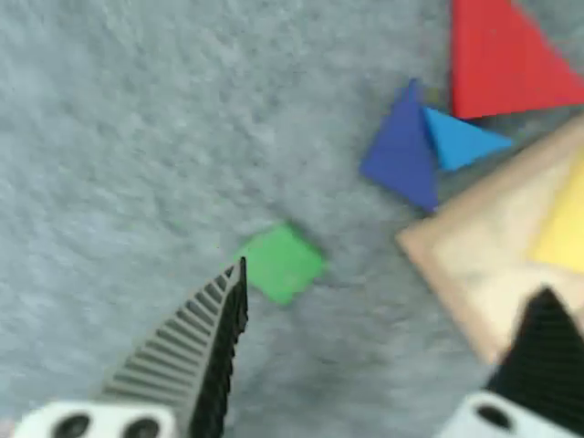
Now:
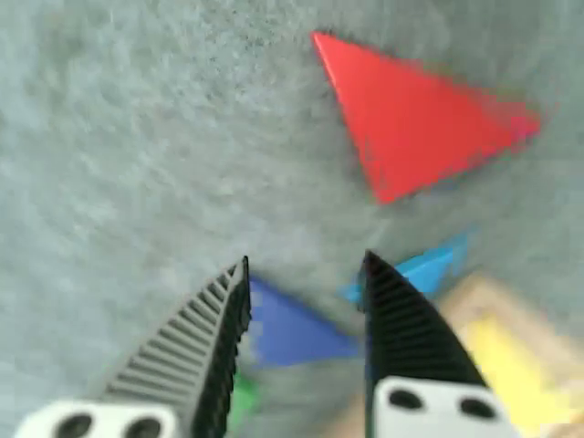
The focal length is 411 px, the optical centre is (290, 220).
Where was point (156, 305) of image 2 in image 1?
[262, 154]
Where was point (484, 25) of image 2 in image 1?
out of view
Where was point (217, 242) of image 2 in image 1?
[331, 105]
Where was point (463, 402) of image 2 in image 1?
on the gripper
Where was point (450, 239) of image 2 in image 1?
[522, 149]
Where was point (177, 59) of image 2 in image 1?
out of view
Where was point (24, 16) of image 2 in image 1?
out of view
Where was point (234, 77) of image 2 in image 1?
out of view
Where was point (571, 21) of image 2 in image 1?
out of view
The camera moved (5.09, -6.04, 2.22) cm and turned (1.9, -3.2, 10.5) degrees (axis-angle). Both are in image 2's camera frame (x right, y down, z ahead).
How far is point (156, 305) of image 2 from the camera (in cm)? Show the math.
Same point in image 1: (262, 154)
Lens distortion: small
Corrected for the turn = (262, 154) rotated by (-1.9, 3.2, -10.5) degrees = (275, 172)
Shift in y = 172 - 305 = -133 px
Pixels from centre = 172 - 220 = -48 px
Depth = (focal length * move down - pixels from centre * move ahead) / shift = (411 * (-6.04) - (-48) * 2.22) / (-133) = (-2482.44 - (-106.56)) / (-133) = -2375.88 / (-133) = 17.9 cm
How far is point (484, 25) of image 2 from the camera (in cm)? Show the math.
Same point in image 1: out of view, so can't triangulate
Depth by eye: about 15.5 cm
